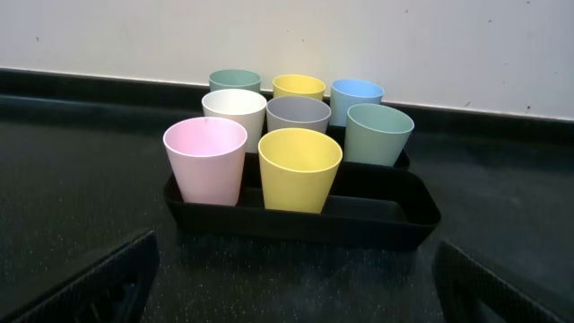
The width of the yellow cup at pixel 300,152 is 6 centimetres.
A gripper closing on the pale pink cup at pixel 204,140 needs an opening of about 6 centimetres.
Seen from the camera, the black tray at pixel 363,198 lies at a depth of 35 centimetres.
